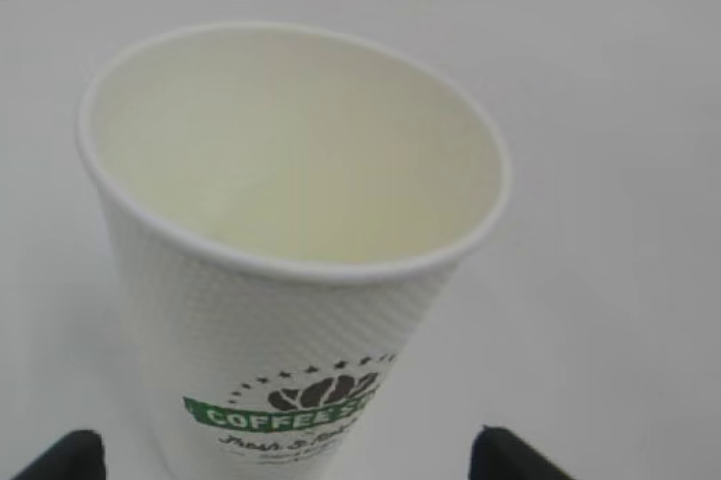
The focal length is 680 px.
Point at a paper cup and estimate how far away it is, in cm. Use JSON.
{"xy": [267, 349], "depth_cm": 13.4}
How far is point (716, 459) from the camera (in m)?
0.24
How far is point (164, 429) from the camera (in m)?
0.19
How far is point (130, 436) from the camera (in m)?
0.22
